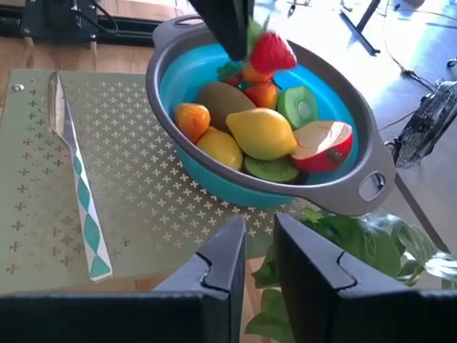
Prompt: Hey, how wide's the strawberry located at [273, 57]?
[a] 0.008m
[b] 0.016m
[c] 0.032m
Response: [c]

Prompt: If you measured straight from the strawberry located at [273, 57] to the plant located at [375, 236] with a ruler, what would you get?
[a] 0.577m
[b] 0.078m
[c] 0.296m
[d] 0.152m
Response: [d]

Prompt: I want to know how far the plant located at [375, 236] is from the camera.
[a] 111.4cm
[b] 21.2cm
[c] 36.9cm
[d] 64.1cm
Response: [b]

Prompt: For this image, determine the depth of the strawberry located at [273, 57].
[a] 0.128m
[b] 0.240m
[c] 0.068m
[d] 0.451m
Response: [b]

